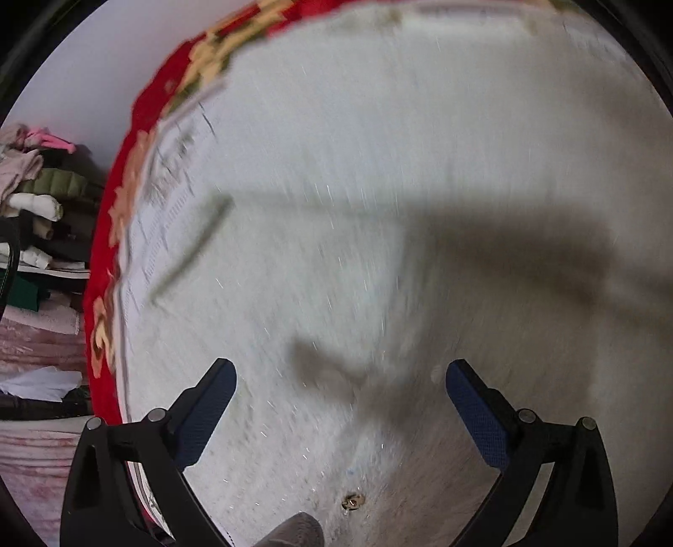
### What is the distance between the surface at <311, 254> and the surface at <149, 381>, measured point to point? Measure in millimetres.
Estimated: 226mm.

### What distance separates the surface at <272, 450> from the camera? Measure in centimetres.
Roughly 13.3cm from the viewpoint.

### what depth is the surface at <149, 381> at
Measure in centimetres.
Its depth is about 20.2cm.

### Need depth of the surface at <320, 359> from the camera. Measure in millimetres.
Looks like 130mm.

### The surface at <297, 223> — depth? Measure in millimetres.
Roughly 150mm.

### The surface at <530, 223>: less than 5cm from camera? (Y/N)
N.

